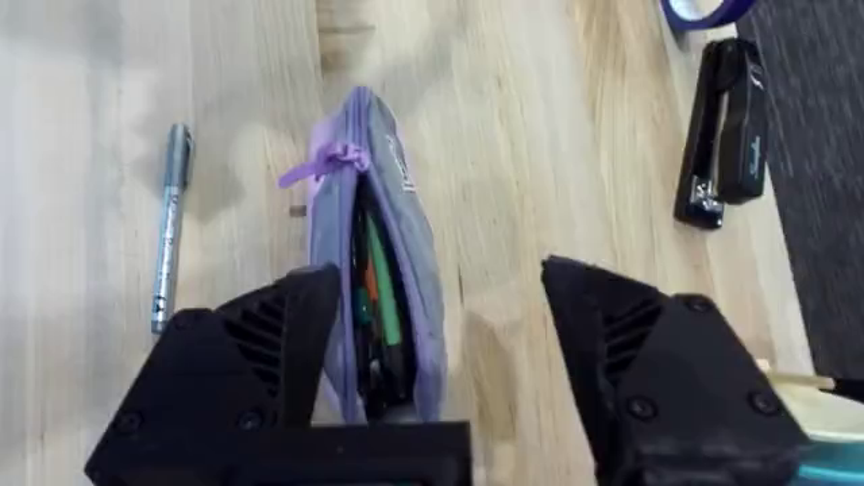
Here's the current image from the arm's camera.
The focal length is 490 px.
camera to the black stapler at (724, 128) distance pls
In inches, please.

16.4 inches

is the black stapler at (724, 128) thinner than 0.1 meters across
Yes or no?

Yes

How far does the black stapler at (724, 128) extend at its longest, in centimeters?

17.1 centimeters

